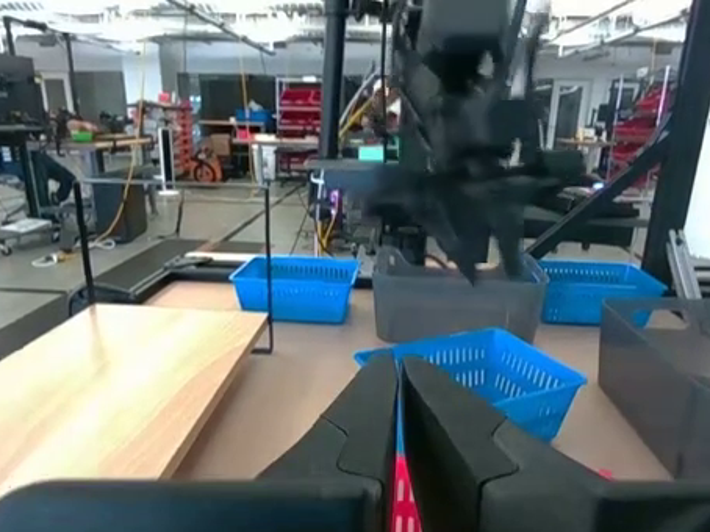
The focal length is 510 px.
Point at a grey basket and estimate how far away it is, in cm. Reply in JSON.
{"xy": [430, 304], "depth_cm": 58.7}
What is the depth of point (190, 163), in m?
3.758
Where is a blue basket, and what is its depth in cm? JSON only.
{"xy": [587, 282], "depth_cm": 68.9}
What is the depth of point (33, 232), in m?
3.294
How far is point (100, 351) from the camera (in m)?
0.461
